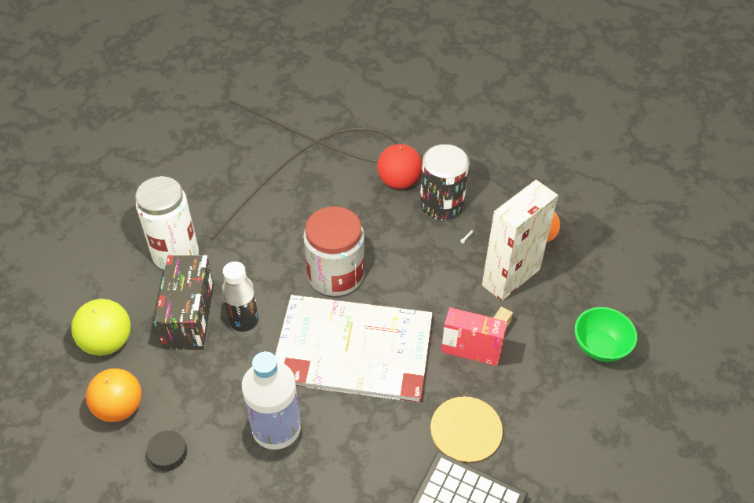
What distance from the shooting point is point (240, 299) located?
1.215m

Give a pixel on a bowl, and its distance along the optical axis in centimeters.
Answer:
(605,334), 128.9 centimeters

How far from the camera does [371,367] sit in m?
1.241

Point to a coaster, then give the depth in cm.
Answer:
(466,429), 119.0 cm

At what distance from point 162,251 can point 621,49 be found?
0.994m

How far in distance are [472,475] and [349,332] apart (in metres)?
0.280

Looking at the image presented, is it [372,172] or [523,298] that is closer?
[523,298]

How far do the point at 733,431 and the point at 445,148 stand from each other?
595 mm

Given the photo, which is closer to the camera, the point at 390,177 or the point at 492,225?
the point at 492,225

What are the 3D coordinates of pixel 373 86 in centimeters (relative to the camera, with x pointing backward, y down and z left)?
(-164.4, -31.3, 0.7)

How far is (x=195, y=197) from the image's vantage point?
146.3cm

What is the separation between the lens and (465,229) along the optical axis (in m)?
1.422

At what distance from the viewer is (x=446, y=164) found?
4.466 feet

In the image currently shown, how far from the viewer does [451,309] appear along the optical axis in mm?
1230

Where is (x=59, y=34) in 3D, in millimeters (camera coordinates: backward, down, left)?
(-1740, -438, 640)

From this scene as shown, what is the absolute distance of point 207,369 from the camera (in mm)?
1252

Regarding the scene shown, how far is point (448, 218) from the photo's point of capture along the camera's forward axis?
1.425 meters

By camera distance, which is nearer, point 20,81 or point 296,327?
point 296,327

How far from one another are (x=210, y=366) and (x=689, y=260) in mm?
768
